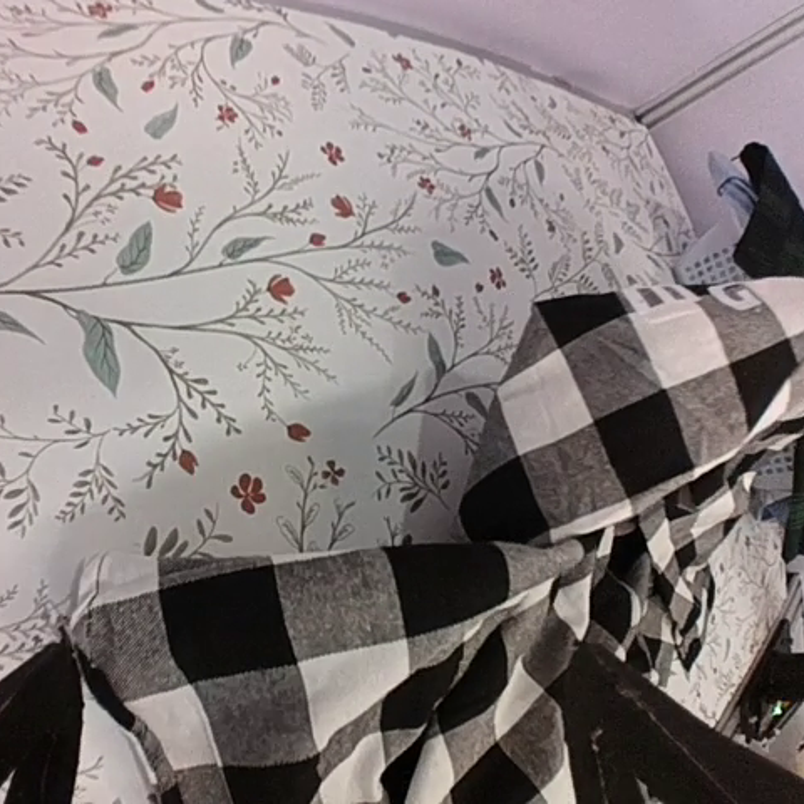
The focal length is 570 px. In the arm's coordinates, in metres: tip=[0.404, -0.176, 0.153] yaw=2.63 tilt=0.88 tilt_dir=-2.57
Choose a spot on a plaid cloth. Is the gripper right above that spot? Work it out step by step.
Plaid cloth: at (399, 674)
Going straight down, the gripper lands at: (173, 625)
Gap right in the picture ≈ 0.072 m
Gap up in the picture ≈ -0.017 m
Picture right, in the arm's axes = (cos(yaw), sin(yaw)) = (cos(2.63), sin(2.63)) = (-0.872, 0.490)
Picture up, in the arm's axes = (-sin(yaw), cos(yaw)) = (-0.490, -0.872)
Move = gap right × picture right + gap up × picture up = 0.072 × (-0.872, 0.490) + (-0.017) × (-0.490, -0.872) = (-0.054, 0.050) m
New position = tip + move = (0.404, -0.176) + (-0.054, 0.050) = (0.350, -0.126) m
Length of the move = √((-0.054)² + 0.050²) = 0.074 m
Lined up (within 0.02 m)? 0.074 ≥ 0.02, so no
